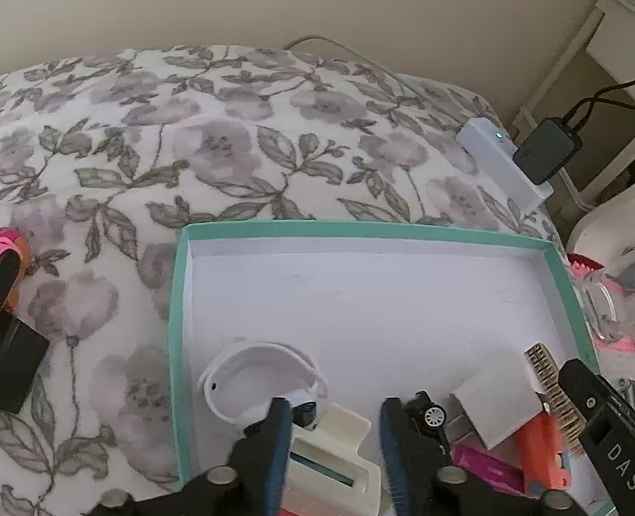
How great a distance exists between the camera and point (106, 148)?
0.249 metres

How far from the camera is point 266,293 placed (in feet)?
0.682

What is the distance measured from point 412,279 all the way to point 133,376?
18.5 centimetres

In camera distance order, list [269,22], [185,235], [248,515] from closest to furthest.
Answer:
[248,515] → [185,235] → [269,22]

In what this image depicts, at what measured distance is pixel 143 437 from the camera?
152 millimetres

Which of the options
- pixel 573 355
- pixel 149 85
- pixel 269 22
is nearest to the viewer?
pixel 573 355

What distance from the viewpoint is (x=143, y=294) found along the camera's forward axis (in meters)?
0.194

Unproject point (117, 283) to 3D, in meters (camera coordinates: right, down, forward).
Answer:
(-0.122, 0.011, 0.194)

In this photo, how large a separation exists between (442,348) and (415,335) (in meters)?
0.021

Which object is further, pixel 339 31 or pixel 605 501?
pixel 339 31

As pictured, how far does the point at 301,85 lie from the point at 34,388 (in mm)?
347

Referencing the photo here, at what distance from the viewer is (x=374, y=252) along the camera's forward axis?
0.239 meters

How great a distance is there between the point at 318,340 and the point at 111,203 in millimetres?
164

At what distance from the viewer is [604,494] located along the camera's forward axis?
0.536 ft

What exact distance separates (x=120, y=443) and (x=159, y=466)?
0.080 ft

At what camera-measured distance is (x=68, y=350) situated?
0.165m

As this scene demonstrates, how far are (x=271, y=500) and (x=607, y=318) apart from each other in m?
0.366

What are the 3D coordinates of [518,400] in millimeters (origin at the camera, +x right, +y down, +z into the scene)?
(113, 76, 165)

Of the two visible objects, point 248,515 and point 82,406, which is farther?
point 82,406

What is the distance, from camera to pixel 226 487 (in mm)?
67

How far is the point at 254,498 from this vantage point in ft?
0.219

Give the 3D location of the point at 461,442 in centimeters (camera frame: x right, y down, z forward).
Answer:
(8.7, 10.8, 17.9)
